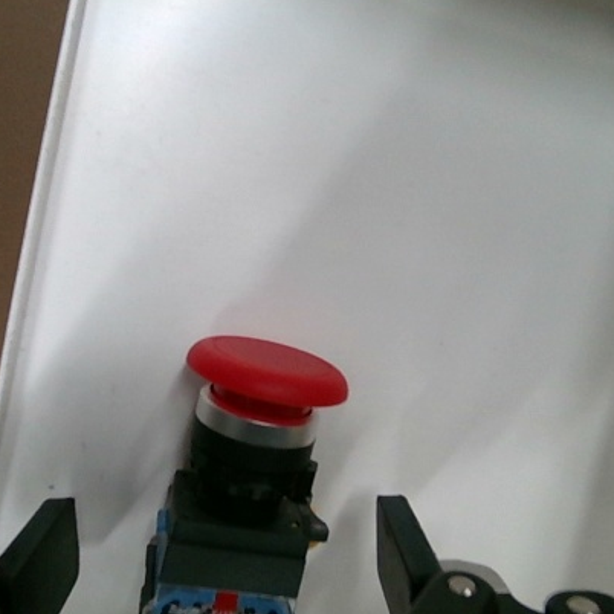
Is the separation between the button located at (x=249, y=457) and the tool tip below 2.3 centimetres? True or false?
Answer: False
